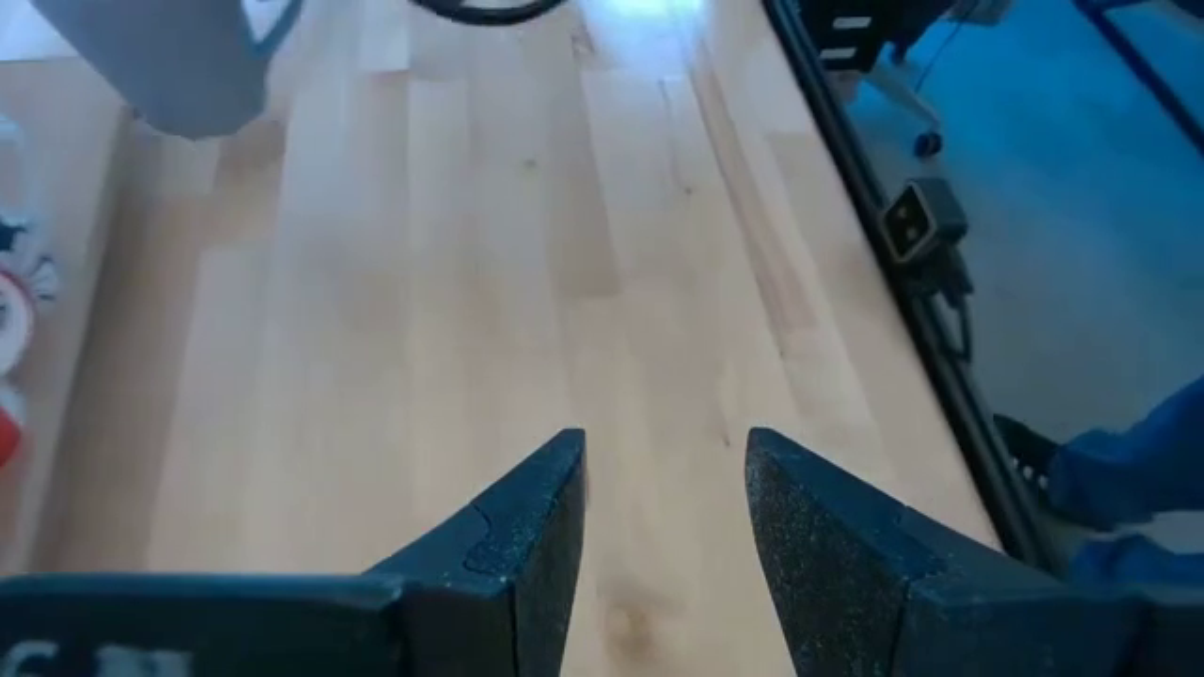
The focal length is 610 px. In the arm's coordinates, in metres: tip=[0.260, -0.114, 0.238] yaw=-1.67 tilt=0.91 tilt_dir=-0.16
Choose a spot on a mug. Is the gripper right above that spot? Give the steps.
Mug: pixel (174, 49)
Spot straight below the gripper: (592, 628)
Error right in the image ~ -0.244 m
Error up in the image ~ 0.276 m
Image right, in the arm's axes = (cos(yaw), sin(yaw)) = (cos(-1.67), sin(-1.67)) = (-0.099, -0.995)
Image up, in the arm's axes = (-sin(yaw), cos(yaw)) = (0.995, -0.099)
Move = error right * image right + error up * image up = -0.244 * (-0.099, -0.995) + 0.276 * (0.995, -0.099) = (0.299, 0.215) m
New position = tip + move = (0.260, -0.114) + (0.299, 0.215) = (0.559, 0.101) m
Distance to move = sqrt(0.299**2 + 0.215**2) = 0.368 m
Lined up (within 0.02 m)? 0.368 >= 0.02, so no
